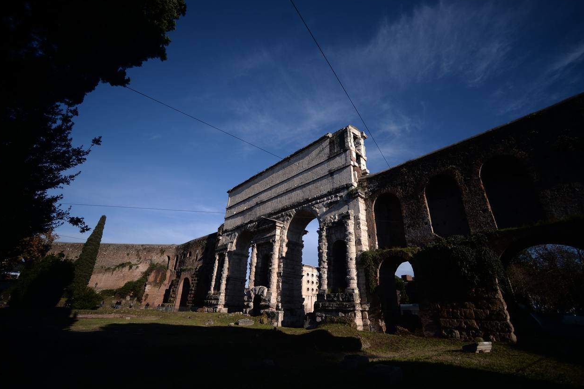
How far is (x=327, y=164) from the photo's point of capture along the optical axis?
17255 millimetres

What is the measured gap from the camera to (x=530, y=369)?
5.29 metres

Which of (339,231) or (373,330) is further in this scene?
(339,231)

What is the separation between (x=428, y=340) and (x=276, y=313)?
31.1 feet

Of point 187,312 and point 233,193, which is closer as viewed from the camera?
point 187,312

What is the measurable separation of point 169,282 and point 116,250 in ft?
33.1

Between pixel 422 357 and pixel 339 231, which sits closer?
pixel 422 357

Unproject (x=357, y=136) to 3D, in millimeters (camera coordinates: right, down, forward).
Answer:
(4274, -3780, 16893)

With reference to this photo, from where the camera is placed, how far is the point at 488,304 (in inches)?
355

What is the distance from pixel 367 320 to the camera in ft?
40.2

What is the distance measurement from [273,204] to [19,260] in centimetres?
2351

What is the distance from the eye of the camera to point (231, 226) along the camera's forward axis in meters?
24.4

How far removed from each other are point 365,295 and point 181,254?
2429 cm

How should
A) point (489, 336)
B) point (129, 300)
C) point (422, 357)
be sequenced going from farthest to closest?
point (129, 300), point (489, 336), point (422, 357)

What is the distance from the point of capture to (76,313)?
15.8m

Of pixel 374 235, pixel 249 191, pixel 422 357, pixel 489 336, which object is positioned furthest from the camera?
pixel 249 191

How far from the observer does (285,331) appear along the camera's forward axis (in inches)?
497

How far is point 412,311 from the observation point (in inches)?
682

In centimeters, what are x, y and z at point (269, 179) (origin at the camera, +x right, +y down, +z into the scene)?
(-187, -126, 2232)

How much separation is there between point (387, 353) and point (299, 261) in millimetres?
11239

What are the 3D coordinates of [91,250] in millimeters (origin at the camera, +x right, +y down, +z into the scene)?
(-21368, 5977, 28262)

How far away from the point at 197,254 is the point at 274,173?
13233mm

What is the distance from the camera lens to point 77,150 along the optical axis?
32.1 ft
